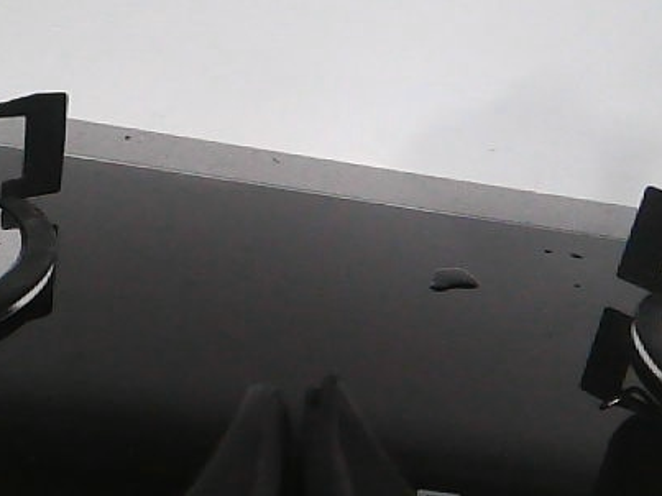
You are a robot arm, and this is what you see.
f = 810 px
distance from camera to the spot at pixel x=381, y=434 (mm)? 278 millimeters.
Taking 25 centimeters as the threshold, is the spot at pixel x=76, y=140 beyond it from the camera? Yes.
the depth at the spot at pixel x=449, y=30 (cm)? 55.1 centimeters.
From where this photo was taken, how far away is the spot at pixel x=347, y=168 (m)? 0.569 meters.
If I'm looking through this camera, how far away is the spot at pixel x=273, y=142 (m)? 0.574 meters.
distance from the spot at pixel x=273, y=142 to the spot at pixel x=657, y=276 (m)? 0.275 meters.
